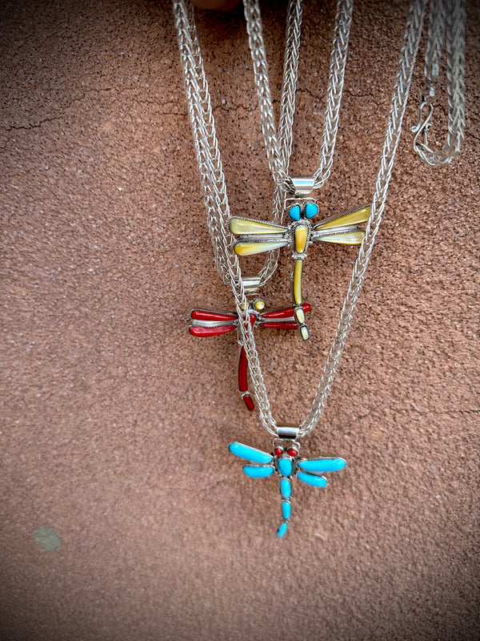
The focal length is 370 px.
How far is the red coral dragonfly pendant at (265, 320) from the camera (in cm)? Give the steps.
Edge pixels: (191, 310), (310, 309)
True size ≈ 3.9 cm
Size in pixels = √((310 − 191)² + (310 − 309)²) = 119 px
Distance from the camera = focal length × true size ÷ size in pixels = 370 × 3.9 ÷ 119 = 12.1 cm
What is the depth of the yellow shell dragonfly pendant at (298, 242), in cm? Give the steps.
Edge pixels: (229, 219), (368, 219)
True size ≈ 4.2 cm
Size in pixels = 368 − 229 = 139 px
Distance from the camera = focal length × true size ÷ size in pixels = 370 × 4.2 ÷ 139 = 11.2 cm
